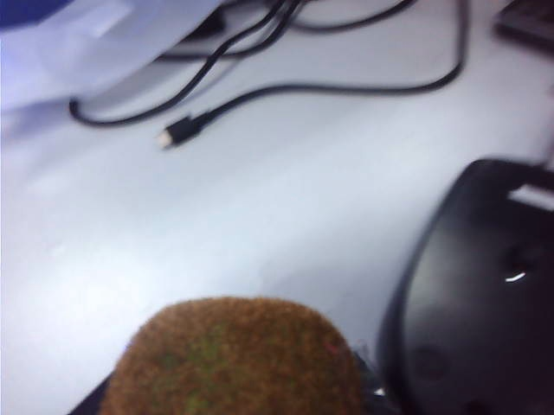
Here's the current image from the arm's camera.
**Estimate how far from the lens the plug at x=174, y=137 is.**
It's 216 mm away.

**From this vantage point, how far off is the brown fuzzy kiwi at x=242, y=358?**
Roughly 76 mm.

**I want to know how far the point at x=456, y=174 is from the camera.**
I'd estimate 174 mm.

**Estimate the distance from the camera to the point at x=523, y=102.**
Estimated at 192 mm.

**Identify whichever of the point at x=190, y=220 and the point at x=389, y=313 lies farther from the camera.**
Looks like the point at x=190, y=220.

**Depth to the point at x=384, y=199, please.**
Maybe 173 mm.

